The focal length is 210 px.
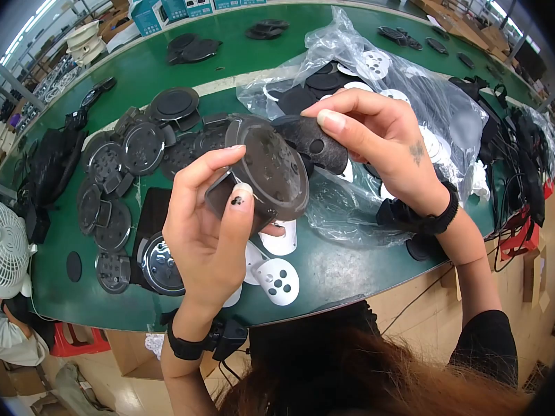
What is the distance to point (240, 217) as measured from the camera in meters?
0.123

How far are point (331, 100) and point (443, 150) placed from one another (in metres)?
0.273

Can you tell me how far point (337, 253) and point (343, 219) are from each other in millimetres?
46

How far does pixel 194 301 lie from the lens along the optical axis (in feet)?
0.495

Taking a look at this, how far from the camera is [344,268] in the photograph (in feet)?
0.885

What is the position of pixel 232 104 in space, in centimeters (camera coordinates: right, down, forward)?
(-7.8, -18.5, 34.2)

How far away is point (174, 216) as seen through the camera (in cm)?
12.2

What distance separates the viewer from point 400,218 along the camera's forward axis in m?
0.218

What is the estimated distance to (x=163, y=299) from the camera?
25.9cm

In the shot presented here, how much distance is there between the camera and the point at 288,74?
0.348 m

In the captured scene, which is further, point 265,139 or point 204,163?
point 265,139

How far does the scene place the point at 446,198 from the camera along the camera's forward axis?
15.7cm

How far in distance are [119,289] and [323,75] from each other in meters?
0.529

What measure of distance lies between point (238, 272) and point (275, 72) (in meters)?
0.383

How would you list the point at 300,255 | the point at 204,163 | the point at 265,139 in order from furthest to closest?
1. the point at 300,255
2. the point at 265,139
3. the point at 204,163

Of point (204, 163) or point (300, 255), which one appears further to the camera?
point (300, 255)

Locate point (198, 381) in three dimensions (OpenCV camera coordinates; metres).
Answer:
(-0.114, 0.261, 0.224)

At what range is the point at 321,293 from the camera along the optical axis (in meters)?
0.262

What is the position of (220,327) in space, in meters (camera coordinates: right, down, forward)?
(-0.069, 0.148, 0.227)

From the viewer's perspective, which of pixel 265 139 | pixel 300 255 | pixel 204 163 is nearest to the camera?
pixel 204 163

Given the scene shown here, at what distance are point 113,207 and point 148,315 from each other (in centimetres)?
19.0

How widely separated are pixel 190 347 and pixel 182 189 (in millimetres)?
181
